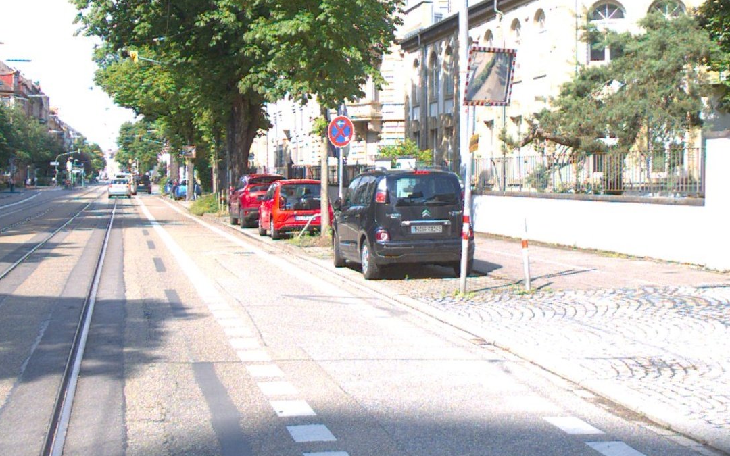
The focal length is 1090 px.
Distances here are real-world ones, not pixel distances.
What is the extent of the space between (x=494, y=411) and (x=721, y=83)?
23.5 meters

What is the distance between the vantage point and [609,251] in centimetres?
1975

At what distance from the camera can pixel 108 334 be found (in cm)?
1107

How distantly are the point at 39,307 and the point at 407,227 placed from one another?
18.7 ft

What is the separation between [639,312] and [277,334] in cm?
433

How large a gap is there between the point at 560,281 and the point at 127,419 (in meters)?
10.0

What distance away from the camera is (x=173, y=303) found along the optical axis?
44.9 ft

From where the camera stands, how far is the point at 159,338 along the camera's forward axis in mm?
10703

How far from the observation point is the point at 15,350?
9843 millimetres

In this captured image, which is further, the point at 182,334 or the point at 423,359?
the point at 182,334

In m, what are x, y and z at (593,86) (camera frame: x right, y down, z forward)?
(6.58, -3.88, 31.37)

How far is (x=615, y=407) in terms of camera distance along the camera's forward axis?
829cm

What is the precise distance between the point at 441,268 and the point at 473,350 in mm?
6740

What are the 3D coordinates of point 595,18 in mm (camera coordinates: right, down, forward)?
(7921, -6840, 37306)

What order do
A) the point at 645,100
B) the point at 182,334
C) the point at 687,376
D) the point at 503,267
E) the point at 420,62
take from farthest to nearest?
the point at 420,62 > the point at 645,100 > the point at 503,267 > the point at 182,334 > the point at 687,376

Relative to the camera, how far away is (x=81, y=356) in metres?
9.58

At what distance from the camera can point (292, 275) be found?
60.2 feet

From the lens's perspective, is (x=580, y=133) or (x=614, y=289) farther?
(x=580, y=133)

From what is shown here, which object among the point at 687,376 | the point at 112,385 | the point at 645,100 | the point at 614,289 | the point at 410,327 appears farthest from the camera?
the point at 645,100

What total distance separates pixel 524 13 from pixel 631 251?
23202mm

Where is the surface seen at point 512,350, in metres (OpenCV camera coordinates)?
(1.44, 1.14, 10.71)

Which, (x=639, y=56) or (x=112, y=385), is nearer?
(x=112, y=385)

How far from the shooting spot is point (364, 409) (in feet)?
25.0
